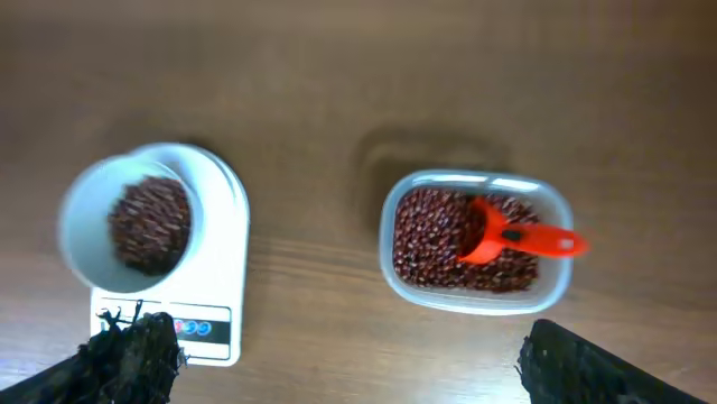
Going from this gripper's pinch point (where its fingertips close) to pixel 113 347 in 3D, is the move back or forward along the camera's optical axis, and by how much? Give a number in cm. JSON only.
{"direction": "back", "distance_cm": 2.2}

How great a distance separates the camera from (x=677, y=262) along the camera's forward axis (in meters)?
0.370

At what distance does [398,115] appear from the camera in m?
0.400

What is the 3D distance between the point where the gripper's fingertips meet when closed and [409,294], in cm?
22.3

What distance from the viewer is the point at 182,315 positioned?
1.202 ft

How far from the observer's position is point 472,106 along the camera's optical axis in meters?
0.397

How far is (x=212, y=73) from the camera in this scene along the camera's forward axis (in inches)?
16.29

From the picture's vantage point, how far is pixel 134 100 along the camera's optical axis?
16.31 inches

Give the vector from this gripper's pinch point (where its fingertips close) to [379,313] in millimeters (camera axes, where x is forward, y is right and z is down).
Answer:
(284, 25, 82)

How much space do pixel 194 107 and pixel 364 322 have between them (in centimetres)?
30.3

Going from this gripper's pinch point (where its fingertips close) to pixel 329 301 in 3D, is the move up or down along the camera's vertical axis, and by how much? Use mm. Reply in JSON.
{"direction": "down", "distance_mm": 70}

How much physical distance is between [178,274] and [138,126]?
17.9 centimetres

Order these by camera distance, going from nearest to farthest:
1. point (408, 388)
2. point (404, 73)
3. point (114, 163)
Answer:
1. point (114, 163)
2. point (408, 388)
3. point (404, 73)

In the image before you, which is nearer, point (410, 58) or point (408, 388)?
point (408, 388)

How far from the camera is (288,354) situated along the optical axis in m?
0.379

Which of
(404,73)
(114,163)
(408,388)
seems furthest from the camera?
(404,73)

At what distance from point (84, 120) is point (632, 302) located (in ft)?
2.061

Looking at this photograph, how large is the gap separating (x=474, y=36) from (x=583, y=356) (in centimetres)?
40.6

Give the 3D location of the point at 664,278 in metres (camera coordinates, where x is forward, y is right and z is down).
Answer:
(0.369, 0.317, 0.080)

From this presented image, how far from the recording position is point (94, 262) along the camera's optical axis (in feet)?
1.072

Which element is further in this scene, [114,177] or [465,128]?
[465,128]

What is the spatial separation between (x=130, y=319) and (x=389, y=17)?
0.427 m

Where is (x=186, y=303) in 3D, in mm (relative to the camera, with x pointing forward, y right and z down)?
(366, -171, 104)

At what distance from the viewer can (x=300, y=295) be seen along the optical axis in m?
0.384

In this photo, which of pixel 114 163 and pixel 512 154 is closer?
pixel 114 163

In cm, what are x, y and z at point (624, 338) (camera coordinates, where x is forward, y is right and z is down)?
(36.5, 27.3, 13.9)

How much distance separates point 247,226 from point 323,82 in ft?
0.586
